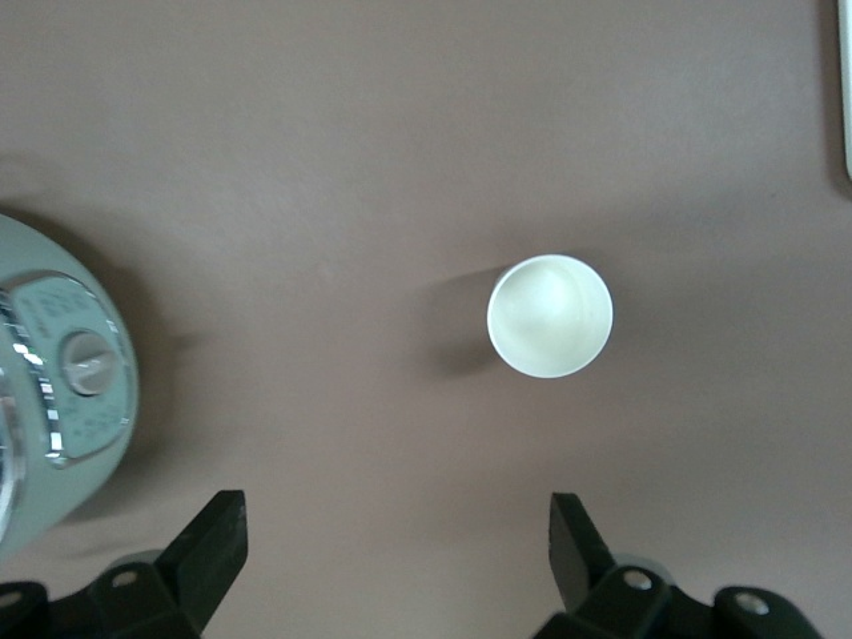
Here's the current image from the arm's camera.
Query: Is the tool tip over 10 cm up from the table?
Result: yes
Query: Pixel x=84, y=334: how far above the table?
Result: 7.8 cm
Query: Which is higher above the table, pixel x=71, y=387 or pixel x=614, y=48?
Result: pixel x=71, y=387
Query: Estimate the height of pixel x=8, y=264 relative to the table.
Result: 8.4 cm
